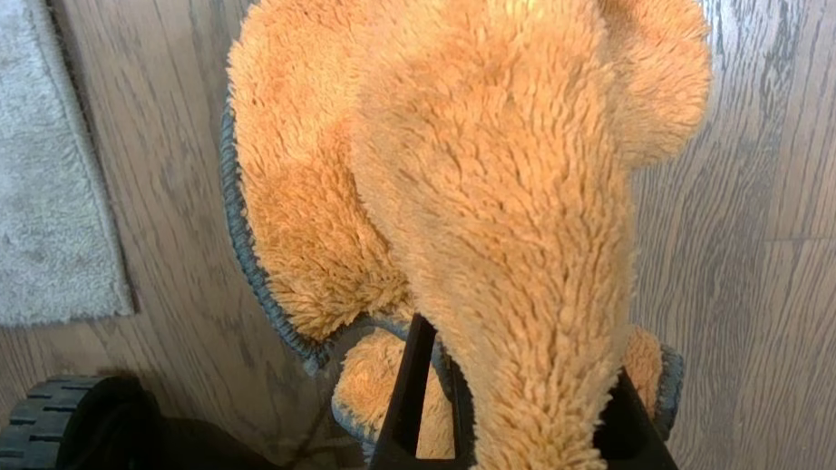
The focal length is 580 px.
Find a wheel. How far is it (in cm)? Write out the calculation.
Location: (57, 416)
Opposite edges: (29, 391), (82, 451)
Apparent span = √((82 - 29)² + (451 - 391)²) = 80 px
Physical span ≈ 6.5 cm
Distance from the camera = focal length × physical span / apparent span = 580 × 6.5 / 80 = 47.1 cm
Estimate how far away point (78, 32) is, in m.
0.415
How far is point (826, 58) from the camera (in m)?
0.405
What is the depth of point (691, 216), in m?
0.455
